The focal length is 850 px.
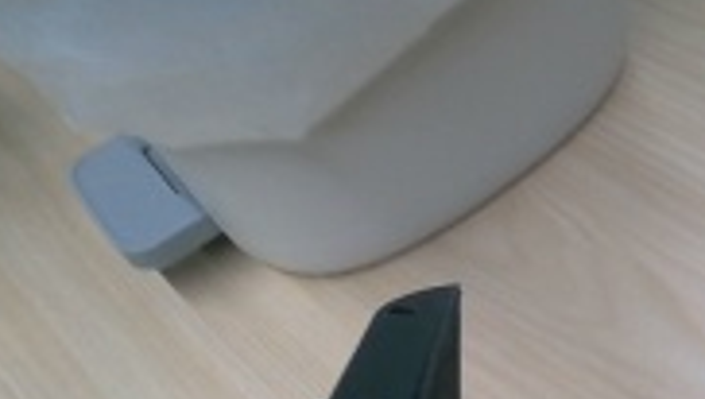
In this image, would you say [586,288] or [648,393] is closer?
[648,393]

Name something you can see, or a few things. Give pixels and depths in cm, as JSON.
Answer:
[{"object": "bin", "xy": [424, 118], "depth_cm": 26.2}]

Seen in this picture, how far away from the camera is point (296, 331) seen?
29.5 centimetres

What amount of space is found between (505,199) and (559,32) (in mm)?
62

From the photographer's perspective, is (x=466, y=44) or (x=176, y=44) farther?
(x=466, y=44)

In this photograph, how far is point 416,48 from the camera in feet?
0.80

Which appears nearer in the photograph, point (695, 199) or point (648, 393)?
point (648, 393)

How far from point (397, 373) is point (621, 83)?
10.55 inches

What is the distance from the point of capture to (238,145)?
0.814 ft

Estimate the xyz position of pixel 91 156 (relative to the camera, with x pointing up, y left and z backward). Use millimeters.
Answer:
(15, 94, -344)

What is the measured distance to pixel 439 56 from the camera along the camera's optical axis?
0.822ft

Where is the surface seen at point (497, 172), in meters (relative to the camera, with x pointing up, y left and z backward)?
(0.010, -0.051, -0.296)

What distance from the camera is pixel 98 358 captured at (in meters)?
0.32

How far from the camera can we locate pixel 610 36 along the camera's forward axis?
298 mm

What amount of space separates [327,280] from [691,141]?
14.1 cm

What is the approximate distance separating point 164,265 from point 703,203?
0.19 metres

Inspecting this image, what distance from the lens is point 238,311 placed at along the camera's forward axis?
0.31m

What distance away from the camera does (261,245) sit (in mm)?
300
